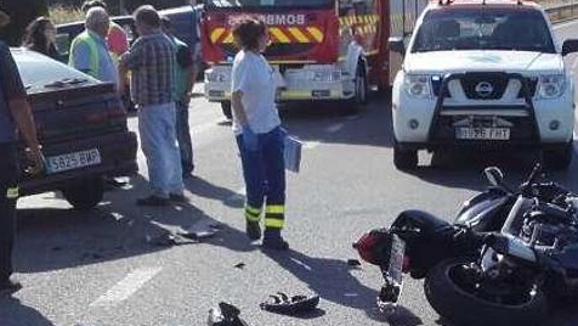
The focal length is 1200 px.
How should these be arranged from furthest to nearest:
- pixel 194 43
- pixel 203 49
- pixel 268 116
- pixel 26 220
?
pixel 194 43 → pixel 203 49 → pixel 26 220 → pixel 268 116

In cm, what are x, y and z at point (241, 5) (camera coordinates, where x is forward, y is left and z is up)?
(1803, 72, 235)

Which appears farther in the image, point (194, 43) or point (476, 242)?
point (194, 43)

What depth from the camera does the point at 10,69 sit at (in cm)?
741

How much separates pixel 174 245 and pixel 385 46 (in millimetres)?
13464

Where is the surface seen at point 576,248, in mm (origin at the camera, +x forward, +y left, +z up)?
(6837, -1633, -488)

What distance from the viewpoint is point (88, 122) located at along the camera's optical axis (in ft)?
33.4

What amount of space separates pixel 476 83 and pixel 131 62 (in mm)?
3623

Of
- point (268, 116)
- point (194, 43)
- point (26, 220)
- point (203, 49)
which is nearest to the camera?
point (268, 116)

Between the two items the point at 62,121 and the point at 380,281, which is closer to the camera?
the point at 380,281

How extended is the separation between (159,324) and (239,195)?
4661mm

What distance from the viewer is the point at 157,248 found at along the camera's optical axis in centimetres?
898

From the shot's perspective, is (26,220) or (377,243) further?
(26,220)

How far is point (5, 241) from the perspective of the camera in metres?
7.57

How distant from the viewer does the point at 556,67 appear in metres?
12.5

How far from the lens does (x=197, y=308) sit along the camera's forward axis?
7152mm

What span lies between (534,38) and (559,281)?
7.23m

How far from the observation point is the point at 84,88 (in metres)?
10.3

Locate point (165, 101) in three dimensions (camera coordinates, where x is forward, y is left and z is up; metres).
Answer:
(11.03, 1.14, 0.56)

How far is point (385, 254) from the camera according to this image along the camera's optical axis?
23.3 ft

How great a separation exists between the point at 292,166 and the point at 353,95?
10.3 m

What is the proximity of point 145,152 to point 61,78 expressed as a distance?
1.07m

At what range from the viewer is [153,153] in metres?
10.9
